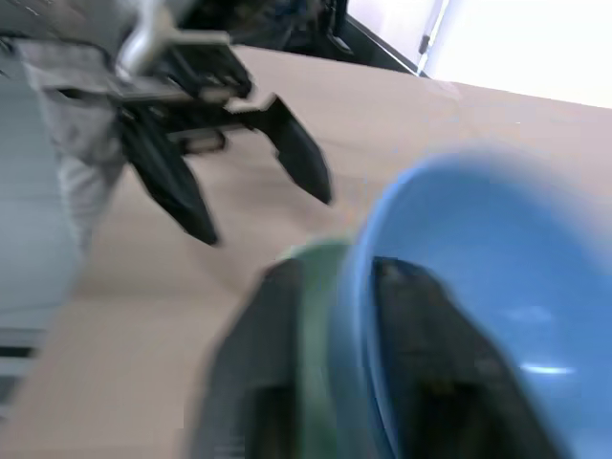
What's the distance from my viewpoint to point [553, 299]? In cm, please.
15.2 cm or so.
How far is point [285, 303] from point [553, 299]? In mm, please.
I'd say 134 mm.
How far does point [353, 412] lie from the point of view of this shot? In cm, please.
Roughly 7.4 cm.
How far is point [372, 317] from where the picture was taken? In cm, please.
Depth: 7.6 cm.
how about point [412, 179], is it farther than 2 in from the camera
Yes
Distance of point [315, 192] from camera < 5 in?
No
